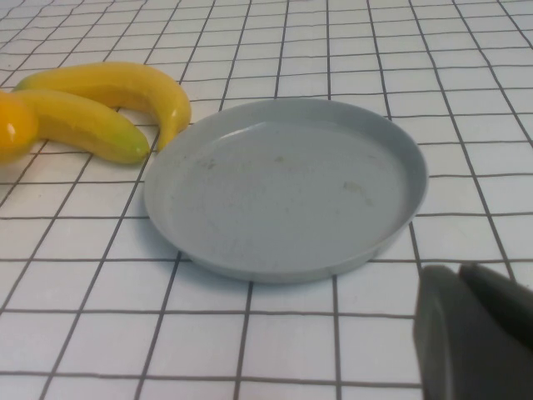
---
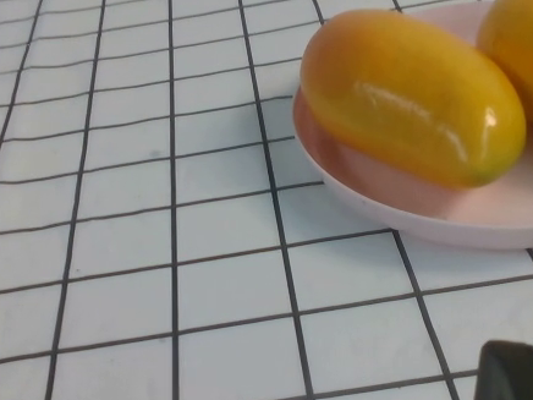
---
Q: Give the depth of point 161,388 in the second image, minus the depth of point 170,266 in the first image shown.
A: -4.7 centimetres.
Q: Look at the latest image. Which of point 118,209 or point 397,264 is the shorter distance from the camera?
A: Point 397,264.
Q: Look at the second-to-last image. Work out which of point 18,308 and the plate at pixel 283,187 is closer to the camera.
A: Point 18,308.
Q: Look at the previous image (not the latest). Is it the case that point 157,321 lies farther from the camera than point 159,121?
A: Nope.
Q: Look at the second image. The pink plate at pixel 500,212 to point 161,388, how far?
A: 15.5 centimetres.
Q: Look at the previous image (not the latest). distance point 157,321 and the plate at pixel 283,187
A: 13.0 centimetres.
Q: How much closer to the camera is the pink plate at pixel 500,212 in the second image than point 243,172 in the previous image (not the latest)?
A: 6.5 centimetres.
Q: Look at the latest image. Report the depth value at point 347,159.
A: 34.5 centimetres.
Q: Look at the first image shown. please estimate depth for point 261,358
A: 25.8 centimetres.
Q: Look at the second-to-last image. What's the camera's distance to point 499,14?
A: 54.2 centimetres.
